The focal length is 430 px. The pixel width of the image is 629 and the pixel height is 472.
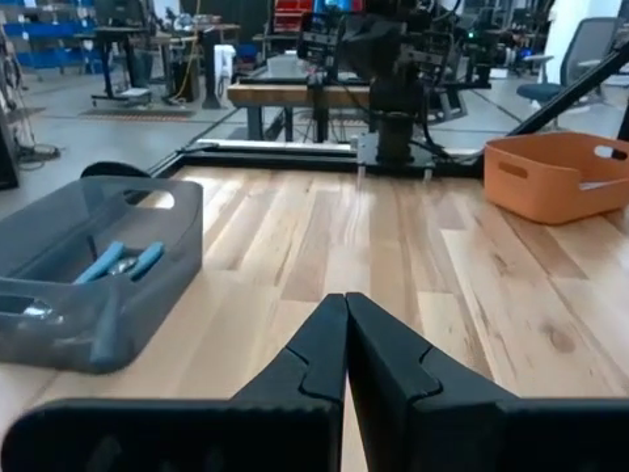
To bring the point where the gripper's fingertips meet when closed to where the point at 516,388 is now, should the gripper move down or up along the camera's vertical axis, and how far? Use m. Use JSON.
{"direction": "down", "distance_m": 0.087}

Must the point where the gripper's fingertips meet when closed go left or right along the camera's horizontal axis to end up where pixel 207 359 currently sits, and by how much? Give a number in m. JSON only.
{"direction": "left", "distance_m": 0.089}

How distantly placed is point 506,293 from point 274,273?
22.4 centimetres

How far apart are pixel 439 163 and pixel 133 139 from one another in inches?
156.42

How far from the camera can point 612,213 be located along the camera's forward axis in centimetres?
57.4

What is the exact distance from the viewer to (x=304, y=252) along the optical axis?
471 mm

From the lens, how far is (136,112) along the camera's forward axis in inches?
204.39

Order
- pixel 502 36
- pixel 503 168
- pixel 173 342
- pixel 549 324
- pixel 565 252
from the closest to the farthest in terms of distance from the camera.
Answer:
1. pixel 173 342
2. pixel 549 324
3. pixel 565 252
4. pixel 503 168
5. pixel 502 36

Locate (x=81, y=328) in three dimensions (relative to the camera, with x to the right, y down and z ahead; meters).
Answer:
(-0.152, 0.060, 0.273)

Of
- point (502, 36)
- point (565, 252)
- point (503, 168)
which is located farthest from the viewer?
point (502, 36)

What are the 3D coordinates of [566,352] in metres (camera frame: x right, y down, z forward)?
(0.196, 0.090, 0.329)

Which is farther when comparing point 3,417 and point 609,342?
point 609,342

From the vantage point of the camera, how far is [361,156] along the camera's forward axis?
28.33 inches

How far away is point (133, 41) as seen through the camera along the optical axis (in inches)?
212.45

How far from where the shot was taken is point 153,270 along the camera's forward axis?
0.335 metres

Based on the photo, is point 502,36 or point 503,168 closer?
point 503,168

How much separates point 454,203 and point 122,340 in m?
0.465

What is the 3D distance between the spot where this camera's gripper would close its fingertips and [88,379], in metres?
0.264

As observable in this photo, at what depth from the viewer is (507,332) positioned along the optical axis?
13.78 inches

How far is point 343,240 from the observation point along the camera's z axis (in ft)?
1.633

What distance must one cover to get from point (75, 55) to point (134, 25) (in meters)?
1.074

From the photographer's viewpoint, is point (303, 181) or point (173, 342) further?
point (303, 181)

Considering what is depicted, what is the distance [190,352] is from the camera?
0.325 m

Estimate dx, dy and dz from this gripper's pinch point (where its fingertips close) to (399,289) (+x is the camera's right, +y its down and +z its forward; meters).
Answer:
(0.072, 0.031, 0.298)

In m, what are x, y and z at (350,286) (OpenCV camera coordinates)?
(0.034, 0.049, 0.411)

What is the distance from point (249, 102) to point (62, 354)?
156.0 cm

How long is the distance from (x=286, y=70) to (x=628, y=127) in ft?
5.117
